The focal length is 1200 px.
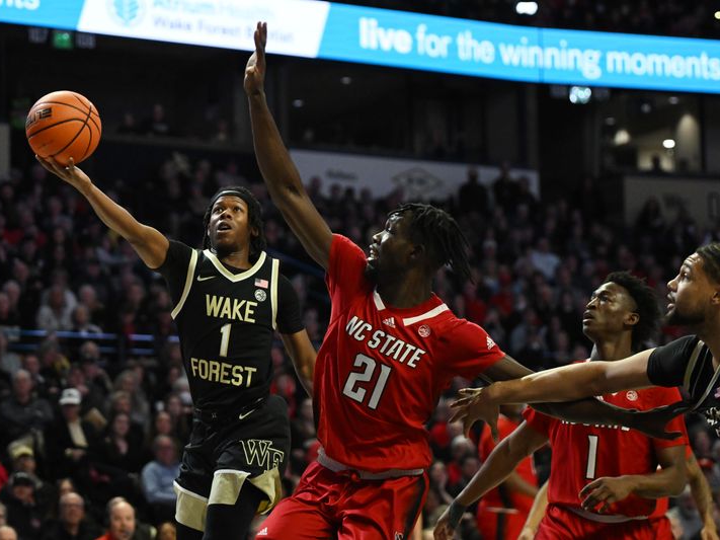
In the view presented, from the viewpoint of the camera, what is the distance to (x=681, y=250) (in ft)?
71.0

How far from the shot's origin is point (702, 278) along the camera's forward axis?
4865 millimetres

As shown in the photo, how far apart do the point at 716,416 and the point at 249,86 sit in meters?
2.42

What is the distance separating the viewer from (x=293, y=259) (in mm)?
17101

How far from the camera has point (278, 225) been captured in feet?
57.6

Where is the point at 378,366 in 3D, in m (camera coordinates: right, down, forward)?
(0.08, 0.42, 5.25)

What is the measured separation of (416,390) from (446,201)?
1658 cm

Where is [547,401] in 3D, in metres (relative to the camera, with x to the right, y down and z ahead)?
(0.82, 0.57, 5.22)

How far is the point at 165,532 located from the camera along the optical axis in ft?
31.5

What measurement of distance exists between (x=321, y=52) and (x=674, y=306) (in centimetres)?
1555

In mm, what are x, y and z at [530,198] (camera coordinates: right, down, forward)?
(3067, -1296, 21609)

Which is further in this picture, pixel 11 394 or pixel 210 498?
pixel 11 394

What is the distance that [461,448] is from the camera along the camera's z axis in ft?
40.4

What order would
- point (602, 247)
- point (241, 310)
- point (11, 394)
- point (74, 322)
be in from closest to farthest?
1. point (241, 310)
2. point (11, 394)
3. point (74, 322)
4. point (602, 247)

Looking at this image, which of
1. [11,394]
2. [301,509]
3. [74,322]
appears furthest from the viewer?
[74,322]

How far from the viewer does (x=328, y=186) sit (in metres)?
21.2

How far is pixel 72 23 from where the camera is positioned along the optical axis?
17.5 m

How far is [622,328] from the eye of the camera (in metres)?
6.40

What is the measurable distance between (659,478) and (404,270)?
173 centimetres

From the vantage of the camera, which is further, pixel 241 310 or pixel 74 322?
pixel 74 322

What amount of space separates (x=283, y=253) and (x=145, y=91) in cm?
756

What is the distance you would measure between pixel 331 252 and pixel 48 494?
556 cm

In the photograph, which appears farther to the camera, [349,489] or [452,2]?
[452,2]
